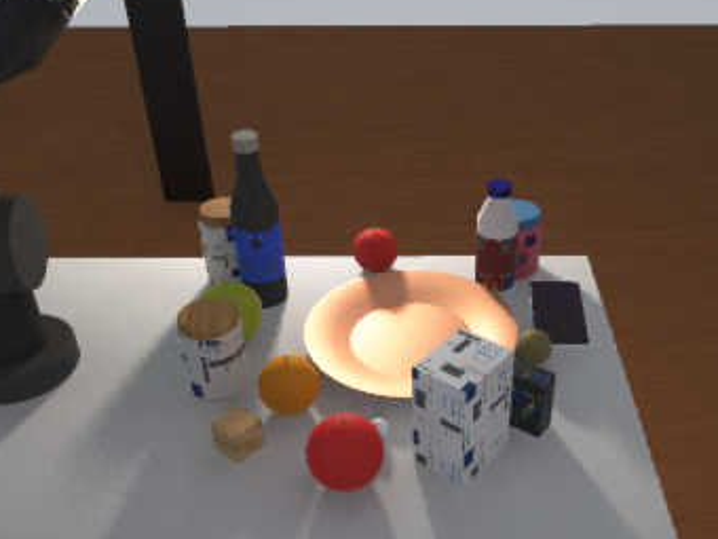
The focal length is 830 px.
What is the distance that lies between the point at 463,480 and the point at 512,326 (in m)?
0.257

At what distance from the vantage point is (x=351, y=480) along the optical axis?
792mm

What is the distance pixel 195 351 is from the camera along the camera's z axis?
915 mm

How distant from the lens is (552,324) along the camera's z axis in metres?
1.032

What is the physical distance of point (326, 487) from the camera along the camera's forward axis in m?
0.812

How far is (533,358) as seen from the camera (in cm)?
95.6

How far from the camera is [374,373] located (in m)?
0.973

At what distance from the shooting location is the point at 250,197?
3.381 feet

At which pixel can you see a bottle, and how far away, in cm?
(28, 7), 114.3 cm

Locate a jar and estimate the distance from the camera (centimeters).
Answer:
(212, 349), 91.2 centimeters

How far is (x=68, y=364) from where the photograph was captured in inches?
39.36

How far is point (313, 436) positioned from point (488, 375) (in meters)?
0.182

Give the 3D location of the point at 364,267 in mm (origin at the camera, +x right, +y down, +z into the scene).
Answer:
(9, -2, 1154)

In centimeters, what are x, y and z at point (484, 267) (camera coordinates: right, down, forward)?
(16.5, -0.2, 107.6)
